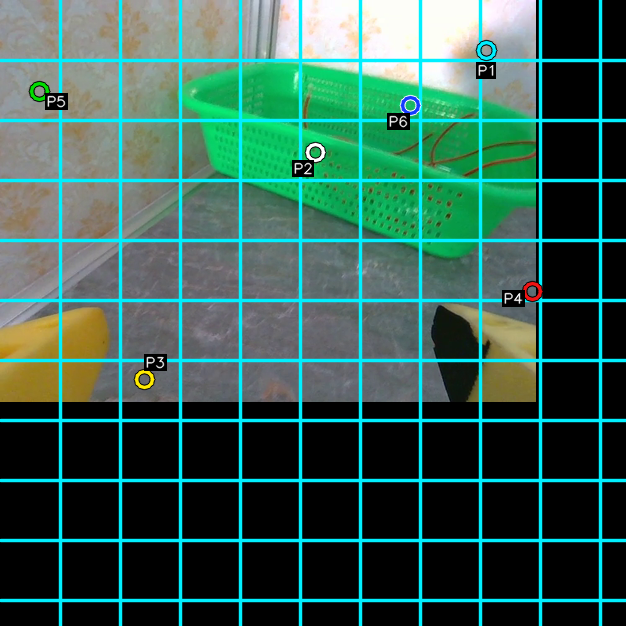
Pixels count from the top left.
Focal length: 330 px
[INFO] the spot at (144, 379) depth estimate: 7.8 inches
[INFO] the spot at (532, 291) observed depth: 11.2 inches
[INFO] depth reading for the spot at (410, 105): 18.0 inches
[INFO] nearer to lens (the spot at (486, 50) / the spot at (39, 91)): the spot at (39, 91)
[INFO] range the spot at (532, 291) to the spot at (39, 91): 17.6 inches
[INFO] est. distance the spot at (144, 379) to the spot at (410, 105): 17.7 inches
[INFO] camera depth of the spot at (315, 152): 11.9 inches
